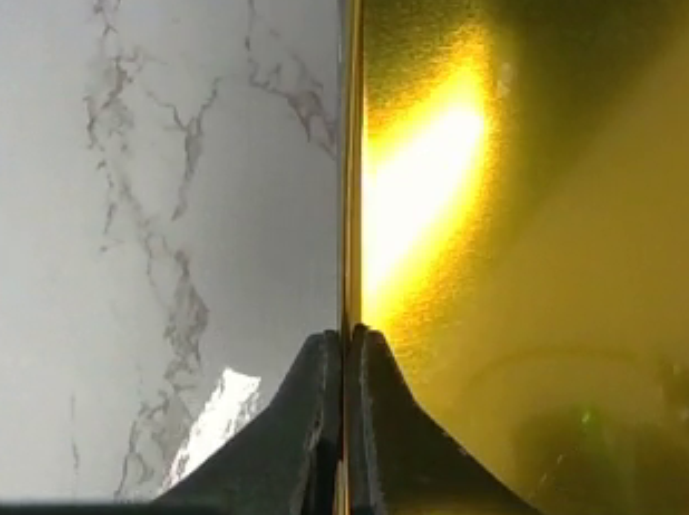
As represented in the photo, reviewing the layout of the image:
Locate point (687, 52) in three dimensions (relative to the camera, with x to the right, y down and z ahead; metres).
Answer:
(0.084, -0.050, 0.212)

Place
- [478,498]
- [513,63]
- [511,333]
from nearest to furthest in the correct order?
[478,498] → [513,63] → [511,333]

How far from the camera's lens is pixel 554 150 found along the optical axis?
213 mm

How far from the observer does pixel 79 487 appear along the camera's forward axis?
0.241 m

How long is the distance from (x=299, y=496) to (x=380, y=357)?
4.7 cm

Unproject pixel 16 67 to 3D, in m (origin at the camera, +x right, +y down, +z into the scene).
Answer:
(-0.078, -0.045, 0.207)

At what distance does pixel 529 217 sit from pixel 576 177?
15 millimetres

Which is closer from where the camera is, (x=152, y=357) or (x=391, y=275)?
(x=391, y=275)

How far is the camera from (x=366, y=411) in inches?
4.09

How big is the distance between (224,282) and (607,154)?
0.105 metres

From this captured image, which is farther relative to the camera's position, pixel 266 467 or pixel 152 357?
pixel 152 357

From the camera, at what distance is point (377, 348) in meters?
0.131

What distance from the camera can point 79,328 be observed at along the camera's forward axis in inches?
9.00

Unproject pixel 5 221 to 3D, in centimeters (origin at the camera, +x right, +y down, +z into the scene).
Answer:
(-8.4, -0.9, 21.6)

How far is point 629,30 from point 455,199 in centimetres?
5.8

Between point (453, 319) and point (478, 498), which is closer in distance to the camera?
point (478, 498)

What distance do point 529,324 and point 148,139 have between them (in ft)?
0.354

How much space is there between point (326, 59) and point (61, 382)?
11.0cm

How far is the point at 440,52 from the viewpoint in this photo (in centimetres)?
19.8

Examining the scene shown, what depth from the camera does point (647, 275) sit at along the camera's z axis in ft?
0.751

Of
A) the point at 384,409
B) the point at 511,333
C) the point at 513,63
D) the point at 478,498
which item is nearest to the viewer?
the point at 478,498

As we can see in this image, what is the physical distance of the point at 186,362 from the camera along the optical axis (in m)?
0.240

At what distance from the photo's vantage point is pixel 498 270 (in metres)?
0.220
